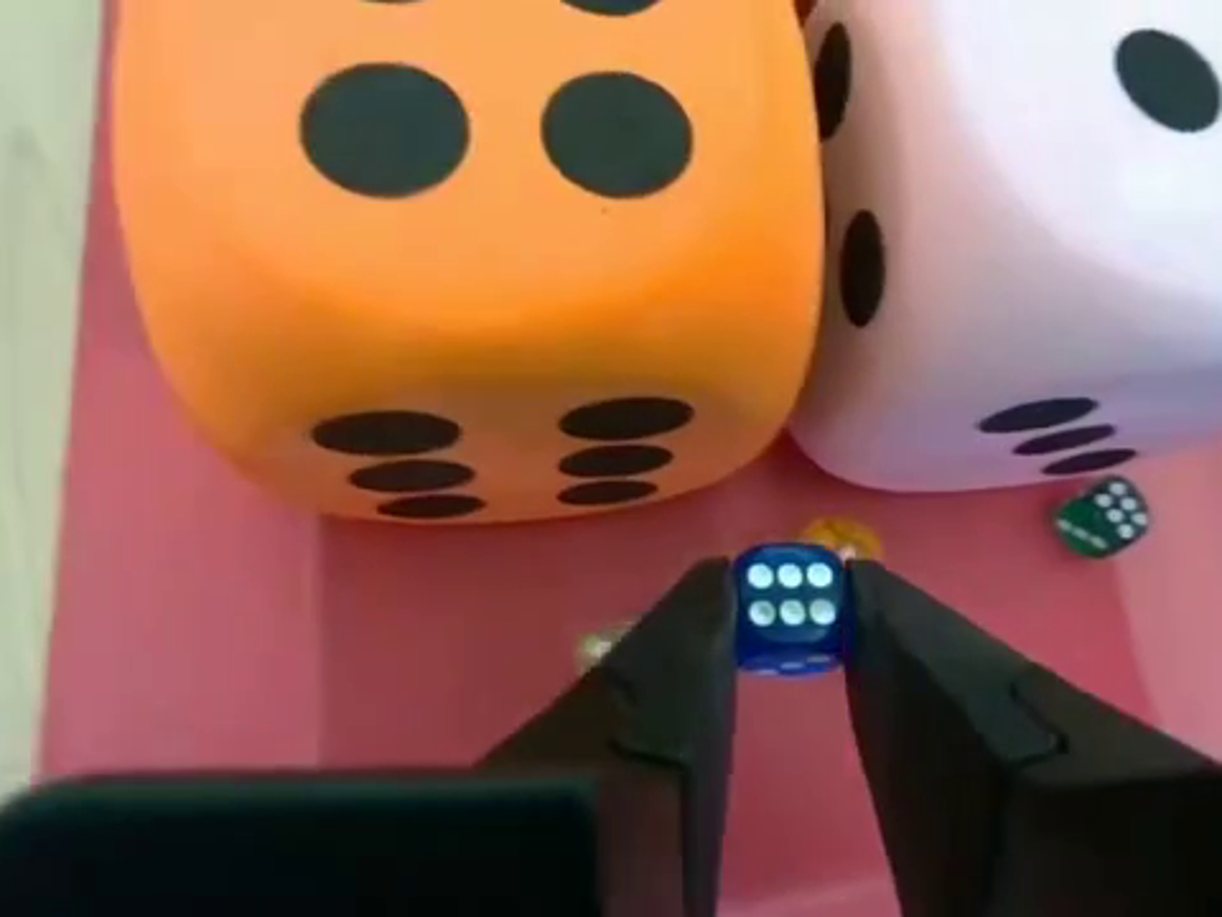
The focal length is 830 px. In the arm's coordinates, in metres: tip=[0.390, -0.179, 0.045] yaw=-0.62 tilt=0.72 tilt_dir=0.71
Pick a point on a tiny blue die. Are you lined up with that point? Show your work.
Tiny blue die: pixel (790, 592)
Where the gripper would land if lowered vertically: (800, 596)
Error right in the picture ≈ -0.004 m
Error up in the picture ≈ -0.001 m
Picture right, in the arm's axes = (cos(yaw), sin(yaw)) = (cos(-0.62), sin(-0.62)) = (0.814, -0.581)
Picture up, in the arm's axes = (-sin(yaw), cos(yaw)) = (0.581, 0.814)
Move = error right · picture right + error up · picture up = -0.004 · (0.814, -0.581) + (-0.001) · (0.581, 0.814) = (-0.004, 0.002) m
Goal = tip + move = (0.390, -0.179) + (-0.004, 0.002) = (0.386, -0.177) m
Distance to move = √((-0.004)² + 0.002²) = 0.004 m
Lined up (within 0.02 m)? 0.004 < 0.02, so yes
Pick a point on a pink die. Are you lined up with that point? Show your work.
Pink die: pixel (1080, 230)
Where the gripper would land if lowered vertically: (800, 596)
Error right in the picture ≈ 0.033 m
Error up in the picture ≈ 0.046 m
Picture right, in the arm's axes = (cos(yaw), sin(yaw)) = (cos(-0.62), sin(-0.62)) = (0.814, -0.581)
Picture up, in the arm's axes = (-sin(yaw), cos(yaw)) = (0.581, 0.814)
Move = error right · picture right + error up · picture up = 0.033 · (0.814, -0.581) + 0.046 · (0.581, 0.814) = (0.054, 0.018) m
Goal = tip + move = (0.390, -0.179) + (0.054, 0.018) = (0.444, -0.161) m
Distance to move = √(0.054² + 0.018²) = 0.057 m
Lined up (within 0.02 m)? 0.057 ≥ 0.02, so no
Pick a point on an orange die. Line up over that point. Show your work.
Orange die: pixel (482, 243)
Where the gripper would land if lowered vertically: (800, 596)
Error right in the picture ≈ -0.042 m
Error up in the picture ≈ 0.033 m
Picture right, in the arm's axes = (cos(yaw), sin(yaw)) = (cos(-0.62), sin(-0.62)) = (0.814, -0.581)
Picture up, in the arm's axes = (-sin(yaw), cos(yaw)) = (0.581, 0.814)
Move = error right · picture right + error up · picture up = -0.042 · (0.814, -0.581) + 0.033 · (0.581, 0.814) = (-0.015, 0.051) m
Goal = tip + move = (0.390, -0.179) + (-0.015, 0.051) = (0.375, -0.128) m
Distance to move = √((-0.015)² + 0.051²) = 0.053 m
Lined up before the move (within 0.02 m)? 0.053 ≥ 0.02, so no
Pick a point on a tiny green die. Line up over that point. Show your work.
Tiny green die: pixel (1101, 518)
Where the gripper would land if lowered vertically: (800, 596)
Error right in the picture ≈ 0.081 m
Error up in the picture ≈ 0.027 m
Picture right, in the arm's axes = (cos(yaw), sin(yaw)) = (cos(-0.62), sin(-0.62)) = (0.814, -0.581)
Picture up, in the arm's axes = (-sin(yaw), cos(yaw)) = (0.581, 0.814)
Move = error right · picture right + error up · picture up = 0.081 · (0.814, -0.581) + 0.027 · (0.581, 0.814) = (0.082, -0.025) m
Goal = tip + move = (0.390, -0.179) + (0.082, -0.025) = (0.472, -0.204) m
Distance to move = √(0.082² + (-0.025)²) = 0.086 m
Lined up before the move (within 0.02 m)? 0.086 ≥ 0.02, so no
